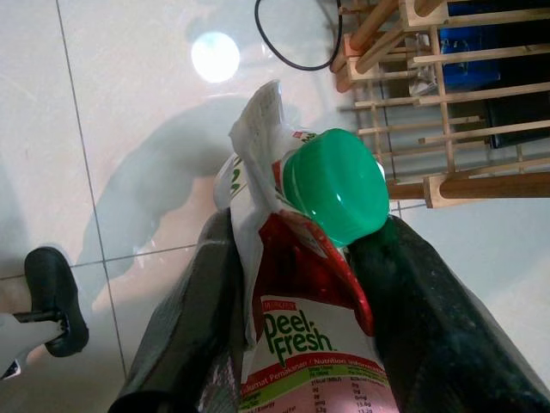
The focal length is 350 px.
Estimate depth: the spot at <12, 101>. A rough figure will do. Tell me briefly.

The spot at <12, 101> is at a depth of 59 centimeters.

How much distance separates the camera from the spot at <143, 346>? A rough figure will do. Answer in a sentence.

The spot at <143, 346> has a depth from the camera of 6 centimeters.

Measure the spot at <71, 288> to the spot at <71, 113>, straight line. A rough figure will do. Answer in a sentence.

Taking depth into account, the spot at <71, 288> and the spot at <71, 113> are 31 centimeters apart.

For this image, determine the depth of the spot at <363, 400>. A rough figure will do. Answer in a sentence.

The distance from the camera to the spot at <363, 400> is 9 centimeters.

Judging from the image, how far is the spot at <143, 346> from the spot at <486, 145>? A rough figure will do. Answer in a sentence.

The distance of the spot at <143, 346> from the spot at <486, 145> is about 79 centimeters.

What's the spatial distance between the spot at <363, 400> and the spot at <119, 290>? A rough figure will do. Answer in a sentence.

In the real scene, the spot at <363, 400> and the spot at <119, 290> are separated by 63 centimeters, point to point.

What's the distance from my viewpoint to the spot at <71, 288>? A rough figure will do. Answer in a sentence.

The image puts the spot at <71, 288> at a depth of 61 centimeters.

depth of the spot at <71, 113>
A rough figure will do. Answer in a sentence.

From the lens, the spot at <71, 113> is about 61 centimeters away.

